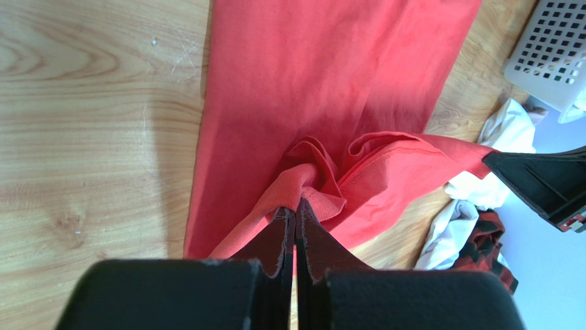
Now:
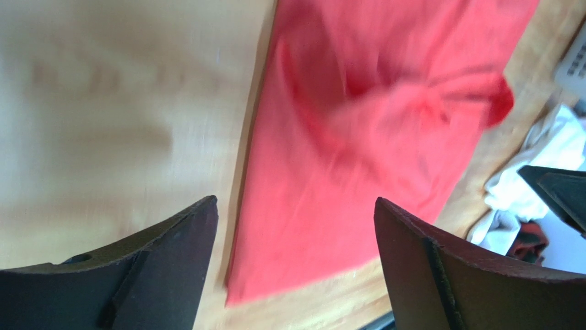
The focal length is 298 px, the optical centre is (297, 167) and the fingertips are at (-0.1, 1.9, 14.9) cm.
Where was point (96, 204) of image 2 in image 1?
[28, 191]
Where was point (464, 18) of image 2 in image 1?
[408, 13]
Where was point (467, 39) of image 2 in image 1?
[414, 33]
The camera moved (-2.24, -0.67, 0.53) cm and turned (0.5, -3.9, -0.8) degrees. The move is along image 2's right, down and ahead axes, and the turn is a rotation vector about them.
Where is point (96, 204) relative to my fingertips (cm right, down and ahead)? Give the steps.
Match in image 1: (28, 191)
Lens distortion: small
Corrected for the turn = (28, 191) rotated by (-0.5, 3.9, 0.8) degrees = (62, 189)
Parallax in x = 62 - 96 = -34 px
Pixels from centre = 62 - 297 = -235 px
Depth = (focal length * move right - pixels from centre * move ahead) / parallax = (298 * (-2.24) - (-235) * 0.53) / (-34) = (-667.52 - (-124.55)) / (-34) = -542.97 / (-34) = 16.0 cm
Right of the camera = (x - centre x) * depth / focal length = (96 - 297) * 16.0 / 298 = -10.8 cm
Down from the camera = (y - centre y) * depth / focal length = (204 - 167) * 16.0 / 298 = 2.0 cm
Offset = (right, down, depth) - fingertips = (-10.8, 2.0, 16.0) - (-0.1, 1.9, 14.9) = (-10.7, 0.1, 1.1) cm
Between the fingers? no
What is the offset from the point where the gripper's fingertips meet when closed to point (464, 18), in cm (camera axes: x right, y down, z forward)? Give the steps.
Match in image 1: (408, 13)
Lens distortion: small
Corrected for the turn = (408, 13) rotated by (-0.5, 3.9, 0.8) degrees = (433, 14)
Parallax in x = 433 - 464 = -31 px
Pixels from centre = 433 - 297 = 136 px
Depth = (focal length * move right - pixels from centre * move ahead) / parallax = (298 * (-2.24) - 136 * 0.53) / (-31) = (-667.52 - 72.08) / (-31) = -739.6 / (-31) = 23.9 cm
Right of the camera ≈ 13.6 cm
Down from the camera ≈ -12.1 cm
Offset = (right, down, depth) - fingertips = (13.6, -12.1, 23.9) - (-0.1, 1.9, 14.9) = (13.7, -14.0, 9.0) cm
Between the fingers? no
